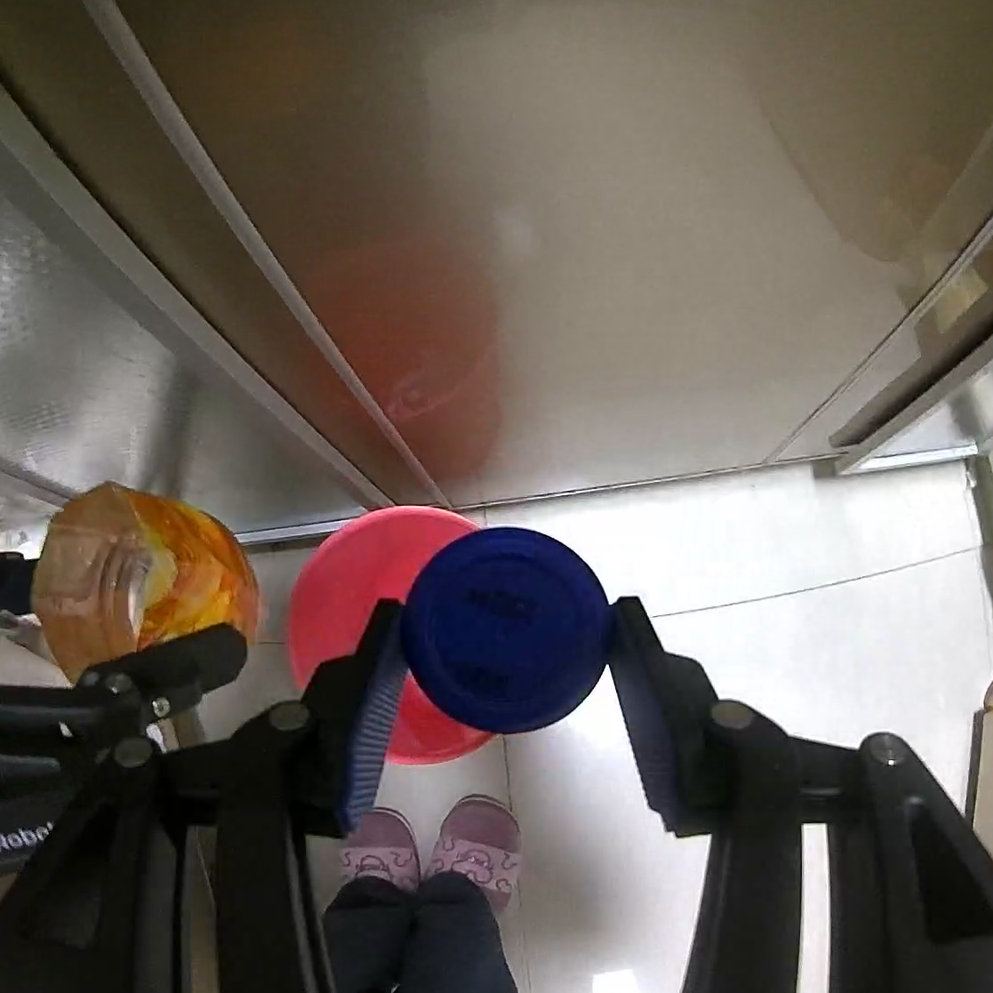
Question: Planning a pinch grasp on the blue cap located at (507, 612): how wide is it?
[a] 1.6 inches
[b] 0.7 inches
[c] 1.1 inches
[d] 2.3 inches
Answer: [a]

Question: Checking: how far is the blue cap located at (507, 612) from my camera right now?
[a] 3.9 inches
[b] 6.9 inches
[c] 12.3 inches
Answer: [a]

